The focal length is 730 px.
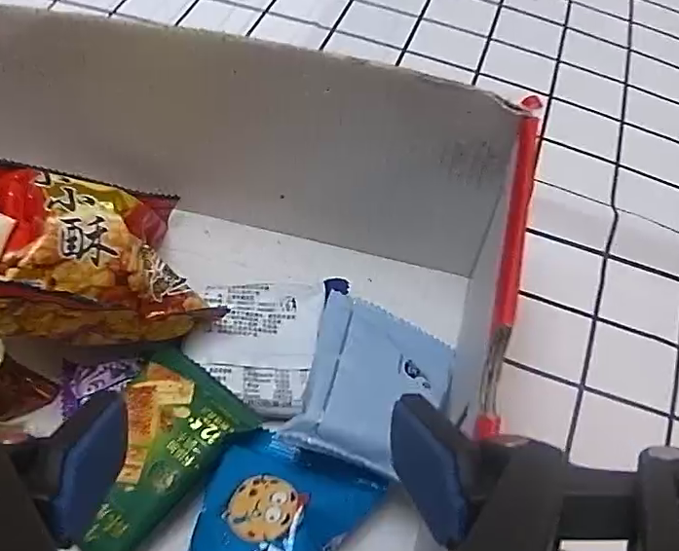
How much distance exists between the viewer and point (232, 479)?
0.847 ft

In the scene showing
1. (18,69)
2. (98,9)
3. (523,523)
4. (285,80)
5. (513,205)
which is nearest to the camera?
(523,523)

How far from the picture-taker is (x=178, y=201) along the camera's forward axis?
13.71 inches

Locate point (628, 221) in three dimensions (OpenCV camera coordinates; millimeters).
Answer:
(156, -27, 367)

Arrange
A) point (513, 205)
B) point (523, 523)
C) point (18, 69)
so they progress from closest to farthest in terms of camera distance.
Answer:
1. point (523, 523)
2. point (513, 205)
3. point (18, 69)

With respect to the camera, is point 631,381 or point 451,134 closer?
point 451,134

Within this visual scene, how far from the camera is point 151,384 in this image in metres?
0.274

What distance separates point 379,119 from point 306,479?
0.140m

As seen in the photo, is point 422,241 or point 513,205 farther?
point 422,241

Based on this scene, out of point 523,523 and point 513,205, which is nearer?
point 523,523

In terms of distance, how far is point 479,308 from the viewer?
10.24 inches

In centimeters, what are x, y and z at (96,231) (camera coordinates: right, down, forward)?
(-8.9, -1.6, 25.7)

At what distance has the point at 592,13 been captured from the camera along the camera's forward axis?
47.9 cm

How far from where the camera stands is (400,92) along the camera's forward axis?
267 mm

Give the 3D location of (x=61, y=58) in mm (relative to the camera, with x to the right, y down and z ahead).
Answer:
(-119, -94, 288)

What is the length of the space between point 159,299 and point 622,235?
239mm

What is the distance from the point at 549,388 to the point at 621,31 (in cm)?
29.0

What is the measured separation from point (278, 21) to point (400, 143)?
203 mm

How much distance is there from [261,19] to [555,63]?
0.633 ft

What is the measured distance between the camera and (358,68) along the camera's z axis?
263mm

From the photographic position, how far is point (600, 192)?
0.383 metres

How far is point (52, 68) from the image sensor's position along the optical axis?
293mm

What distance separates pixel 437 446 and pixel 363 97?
19.0cm
